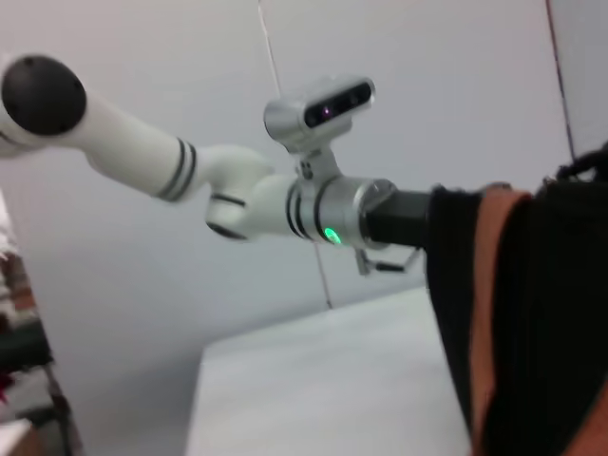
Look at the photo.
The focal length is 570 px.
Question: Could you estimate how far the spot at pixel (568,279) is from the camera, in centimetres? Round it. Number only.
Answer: 24

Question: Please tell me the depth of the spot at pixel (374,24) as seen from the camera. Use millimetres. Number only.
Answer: 832

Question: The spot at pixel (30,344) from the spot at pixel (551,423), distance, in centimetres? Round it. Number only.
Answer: 220

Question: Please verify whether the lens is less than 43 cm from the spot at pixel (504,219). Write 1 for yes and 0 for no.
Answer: 1

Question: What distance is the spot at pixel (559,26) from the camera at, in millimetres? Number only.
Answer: 865

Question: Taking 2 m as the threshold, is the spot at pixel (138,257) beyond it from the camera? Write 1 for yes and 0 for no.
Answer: 0

